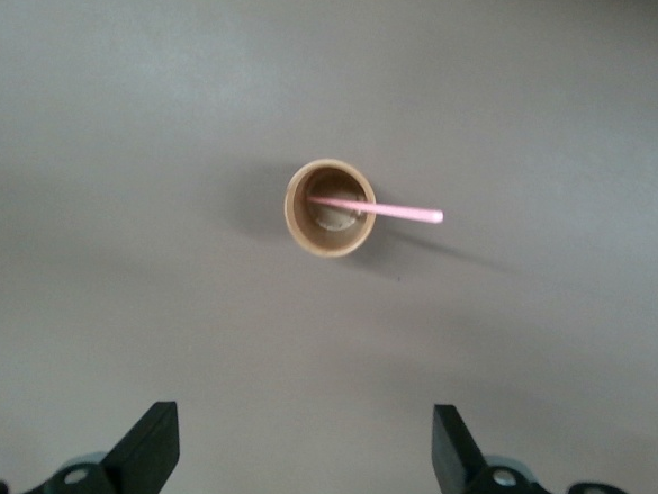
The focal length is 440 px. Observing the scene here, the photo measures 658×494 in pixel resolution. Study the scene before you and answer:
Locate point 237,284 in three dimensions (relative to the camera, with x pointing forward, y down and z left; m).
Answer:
(0.521, 0.045, 0.108)

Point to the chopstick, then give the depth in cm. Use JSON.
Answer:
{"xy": [382, 210], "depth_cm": 34.4}

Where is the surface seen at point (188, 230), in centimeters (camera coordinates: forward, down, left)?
(51.4, -1.9, 16.4)

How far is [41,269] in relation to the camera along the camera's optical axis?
0.530m

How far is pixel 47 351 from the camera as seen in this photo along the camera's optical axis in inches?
21.53

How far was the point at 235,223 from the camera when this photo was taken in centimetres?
50.9

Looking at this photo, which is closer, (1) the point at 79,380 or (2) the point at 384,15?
(2) the point at 384,15

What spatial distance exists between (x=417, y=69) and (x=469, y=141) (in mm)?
97

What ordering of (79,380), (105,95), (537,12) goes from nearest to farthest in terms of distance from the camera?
1. (537,12)
2. (105,95)
3. (79,380)

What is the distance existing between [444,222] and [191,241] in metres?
0.295

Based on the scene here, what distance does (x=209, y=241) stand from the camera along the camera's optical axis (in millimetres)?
514

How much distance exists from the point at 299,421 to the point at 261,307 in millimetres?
155

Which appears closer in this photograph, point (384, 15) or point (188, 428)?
point (384, 15)

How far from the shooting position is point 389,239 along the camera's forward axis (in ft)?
1.651

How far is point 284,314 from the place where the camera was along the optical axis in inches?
20.63

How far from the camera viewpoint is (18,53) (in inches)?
19.35

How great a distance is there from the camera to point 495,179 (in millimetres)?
486

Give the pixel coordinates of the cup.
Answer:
(327, 212)

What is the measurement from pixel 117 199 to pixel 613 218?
1.878 ft
